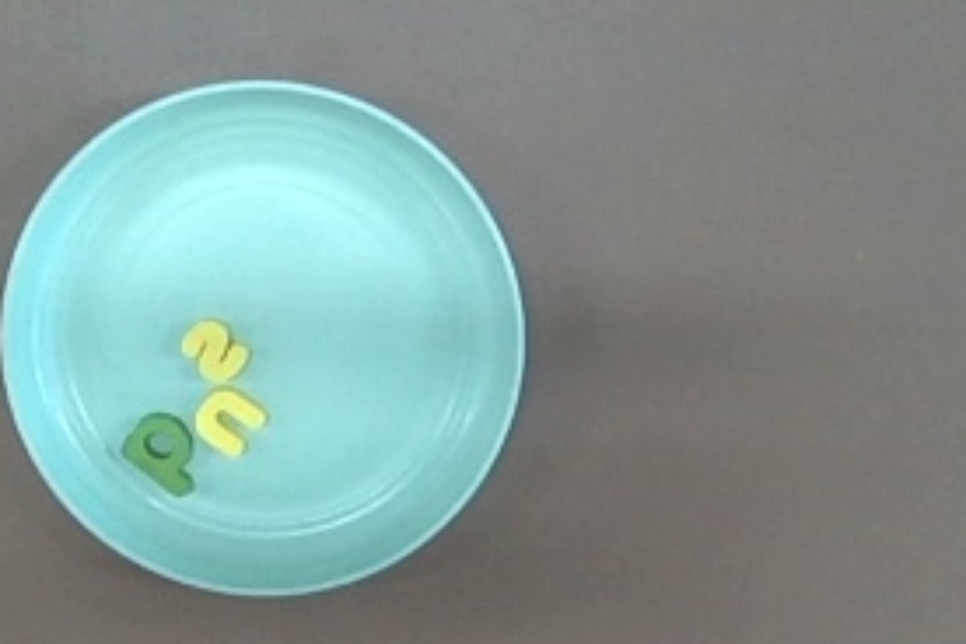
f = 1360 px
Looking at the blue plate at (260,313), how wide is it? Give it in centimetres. 19.6 cm
